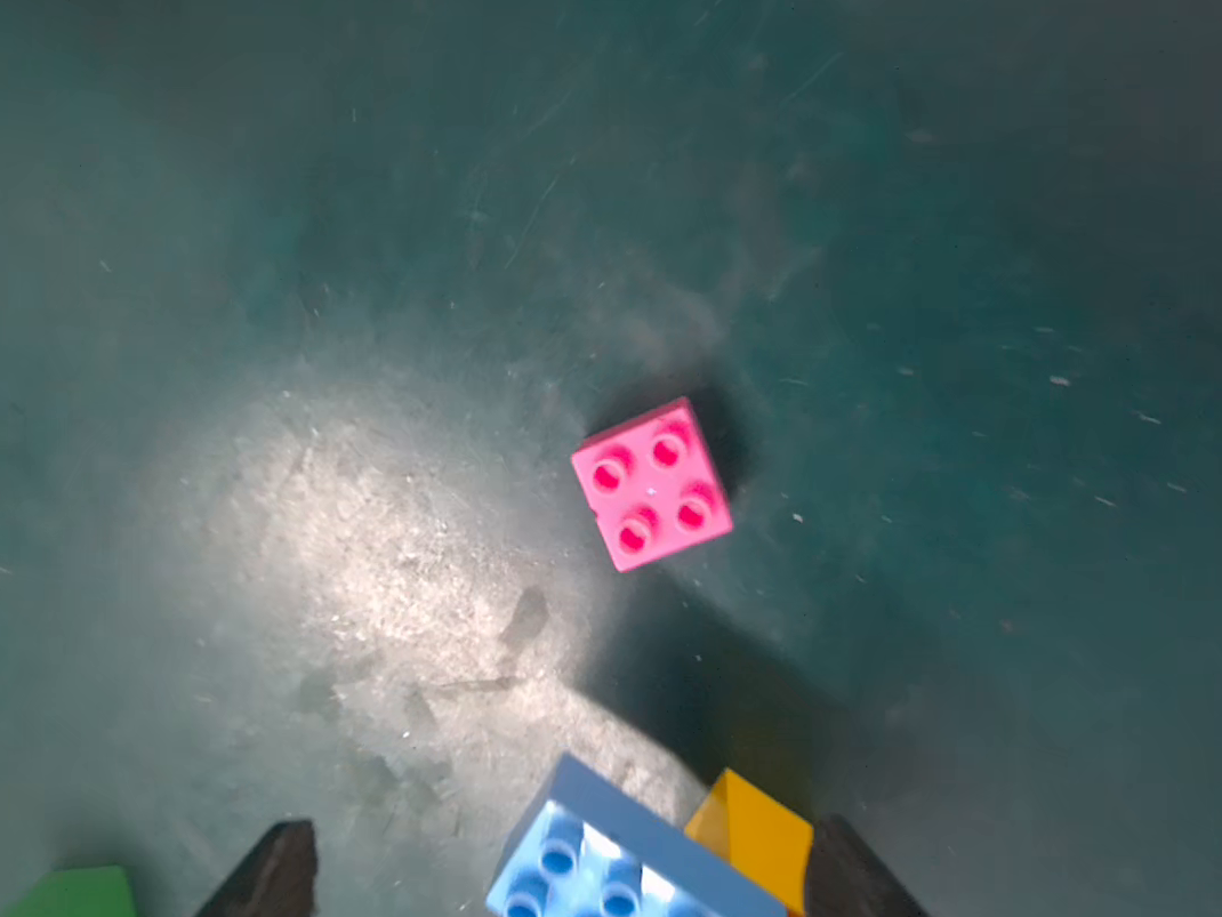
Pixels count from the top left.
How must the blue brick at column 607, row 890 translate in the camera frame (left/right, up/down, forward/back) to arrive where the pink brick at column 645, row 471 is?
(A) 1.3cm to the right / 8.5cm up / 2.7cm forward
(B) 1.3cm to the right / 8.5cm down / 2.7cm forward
(A)
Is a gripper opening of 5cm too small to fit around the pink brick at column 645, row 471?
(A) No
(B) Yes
(A)
